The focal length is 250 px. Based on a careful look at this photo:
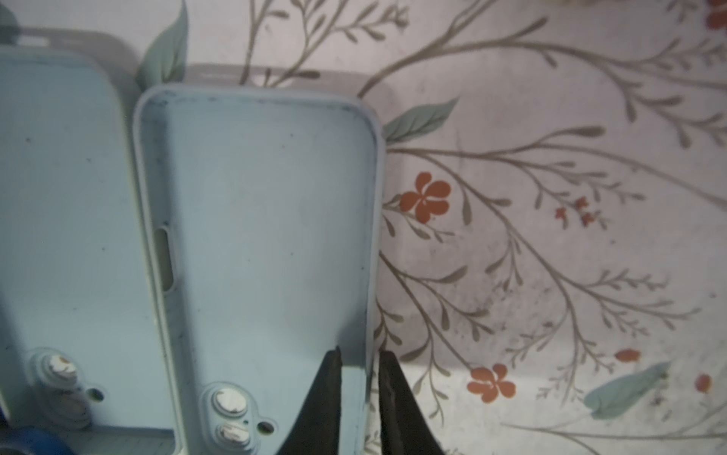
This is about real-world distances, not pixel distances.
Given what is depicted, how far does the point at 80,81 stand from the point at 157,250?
54 mm

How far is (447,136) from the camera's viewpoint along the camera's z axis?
0.080 metres

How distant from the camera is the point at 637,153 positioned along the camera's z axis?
77mm

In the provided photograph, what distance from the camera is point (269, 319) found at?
99 millimetres

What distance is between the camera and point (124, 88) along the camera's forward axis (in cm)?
7.7

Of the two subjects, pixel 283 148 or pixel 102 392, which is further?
pixel 102 392

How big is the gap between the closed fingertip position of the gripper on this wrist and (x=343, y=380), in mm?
15

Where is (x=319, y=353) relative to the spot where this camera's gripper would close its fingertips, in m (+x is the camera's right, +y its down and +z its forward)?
(-0.017, -0.002, 0.007)

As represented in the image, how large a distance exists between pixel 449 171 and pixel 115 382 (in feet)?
0.531

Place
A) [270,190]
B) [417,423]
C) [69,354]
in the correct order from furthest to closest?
1. [69,354]
2. [270,190]
3. [417,423]

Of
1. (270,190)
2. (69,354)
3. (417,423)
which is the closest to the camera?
(417,423)

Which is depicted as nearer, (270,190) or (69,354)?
(270,190)

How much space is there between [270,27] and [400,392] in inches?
4.23

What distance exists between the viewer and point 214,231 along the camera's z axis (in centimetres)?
9.0

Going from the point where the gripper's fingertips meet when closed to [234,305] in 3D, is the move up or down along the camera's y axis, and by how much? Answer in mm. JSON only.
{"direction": "up", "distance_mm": 21}

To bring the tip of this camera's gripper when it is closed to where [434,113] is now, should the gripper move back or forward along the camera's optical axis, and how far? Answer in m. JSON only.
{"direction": "back", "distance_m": 0.017}

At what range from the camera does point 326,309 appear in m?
0.096

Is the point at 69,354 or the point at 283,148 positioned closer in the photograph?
the point at 283,148

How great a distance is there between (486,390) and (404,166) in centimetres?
9.1

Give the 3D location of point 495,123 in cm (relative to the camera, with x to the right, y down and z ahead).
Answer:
(4.1, -2.8, 7.8)

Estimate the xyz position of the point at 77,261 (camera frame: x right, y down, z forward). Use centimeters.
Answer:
(-10.8, 1.4, 9.7)

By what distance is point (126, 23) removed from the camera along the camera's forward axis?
7.7 cm

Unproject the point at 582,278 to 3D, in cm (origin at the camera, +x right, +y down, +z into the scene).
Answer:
(7.8, 1.8, 8.9)

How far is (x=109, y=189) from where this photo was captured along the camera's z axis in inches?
3.48

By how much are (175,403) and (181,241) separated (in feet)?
0.213

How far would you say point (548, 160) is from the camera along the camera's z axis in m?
0.080

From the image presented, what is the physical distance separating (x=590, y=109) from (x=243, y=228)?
116 millimetres
